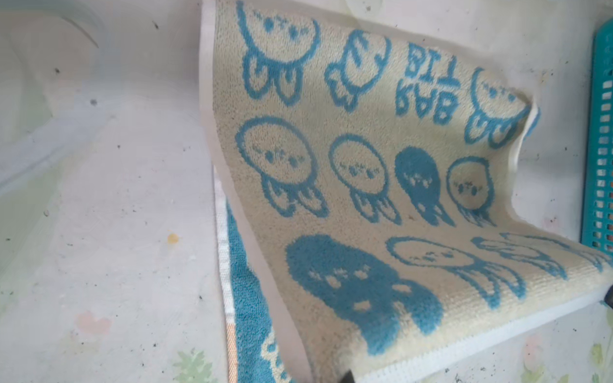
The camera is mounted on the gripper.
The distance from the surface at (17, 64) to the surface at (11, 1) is 3 centimetres.
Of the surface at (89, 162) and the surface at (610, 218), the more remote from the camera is the surface at (610, 218).
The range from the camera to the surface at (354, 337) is 9 centimetres.
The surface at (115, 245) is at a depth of 19 centimetres.
